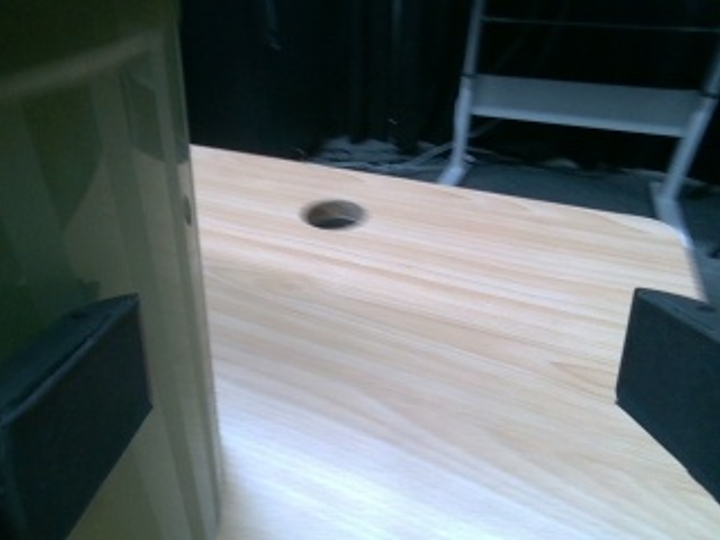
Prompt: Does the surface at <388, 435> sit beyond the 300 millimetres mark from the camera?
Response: No

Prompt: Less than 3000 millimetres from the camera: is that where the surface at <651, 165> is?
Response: Yes

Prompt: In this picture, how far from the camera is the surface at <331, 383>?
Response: 243 millimetres

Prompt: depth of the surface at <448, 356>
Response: 260 millimetres

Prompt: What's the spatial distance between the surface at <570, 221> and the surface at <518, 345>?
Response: 157 millimetres

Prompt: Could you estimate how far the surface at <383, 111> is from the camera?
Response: 2188 millimetres

